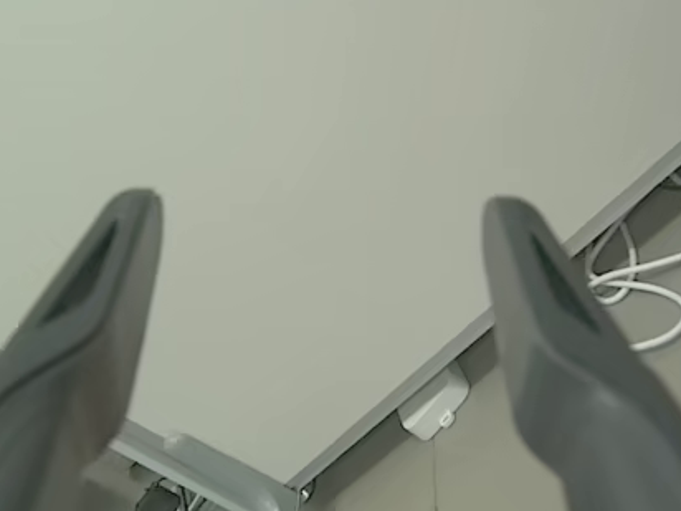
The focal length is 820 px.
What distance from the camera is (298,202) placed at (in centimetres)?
82.7

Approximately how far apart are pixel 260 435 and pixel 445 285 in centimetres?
32.6

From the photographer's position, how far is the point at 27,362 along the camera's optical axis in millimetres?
78

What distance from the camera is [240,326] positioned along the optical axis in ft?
3.051

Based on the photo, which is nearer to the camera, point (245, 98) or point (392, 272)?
point (245, 98)

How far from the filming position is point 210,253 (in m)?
0.869

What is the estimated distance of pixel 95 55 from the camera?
733 mm

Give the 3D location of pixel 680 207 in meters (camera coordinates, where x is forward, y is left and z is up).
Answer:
(0.849, -0.354, 0.050)

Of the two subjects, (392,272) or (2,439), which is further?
(392,272)

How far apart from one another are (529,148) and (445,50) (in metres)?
0.134

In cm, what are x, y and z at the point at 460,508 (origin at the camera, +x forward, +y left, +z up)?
(91.0, -12.8, -27.4)

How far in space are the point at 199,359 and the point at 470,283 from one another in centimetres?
32.9

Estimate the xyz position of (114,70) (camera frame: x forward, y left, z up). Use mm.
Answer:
(741, 213, 173)

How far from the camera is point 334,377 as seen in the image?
976mm

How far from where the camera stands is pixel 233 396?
0.997 meters

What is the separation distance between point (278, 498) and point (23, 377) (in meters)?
1.047

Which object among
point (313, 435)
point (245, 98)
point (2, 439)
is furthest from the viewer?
point (313, 435)

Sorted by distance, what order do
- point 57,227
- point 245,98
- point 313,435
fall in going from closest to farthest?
point 245,98 < point 57,227 < point 313,435

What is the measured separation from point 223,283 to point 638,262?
445 millimetres

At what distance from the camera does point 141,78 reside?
745mm

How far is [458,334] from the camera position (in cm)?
93.0

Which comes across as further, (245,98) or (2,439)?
(245,98)

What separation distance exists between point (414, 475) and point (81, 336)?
0.968 metres
